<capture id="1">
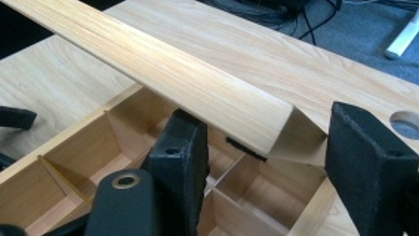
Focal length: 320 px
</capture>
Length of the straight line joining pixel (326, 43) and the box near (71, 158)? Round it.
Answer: 146 cm
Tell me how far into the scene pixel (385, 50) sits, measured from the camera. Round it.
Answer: 141 cm
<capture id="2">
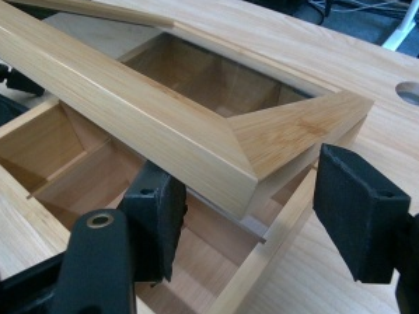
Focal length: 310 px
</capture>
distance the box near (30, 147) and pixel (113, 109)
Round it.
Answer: 21 cm
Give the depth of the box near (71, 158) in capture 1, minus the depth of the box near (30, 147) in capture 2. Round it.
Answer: 5 cm
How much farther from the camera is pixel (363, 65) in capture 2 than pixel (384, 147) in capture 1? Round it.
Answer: 35 cm
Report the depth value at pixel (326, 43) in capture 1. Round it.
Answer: 153 cm
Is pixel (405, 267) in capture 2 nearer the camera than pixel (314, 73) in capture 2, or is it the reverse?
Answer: pixel (405, 267) in capture 2
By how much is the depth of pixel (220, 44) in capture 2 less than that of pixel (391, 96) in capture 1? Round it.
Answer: 11 cm
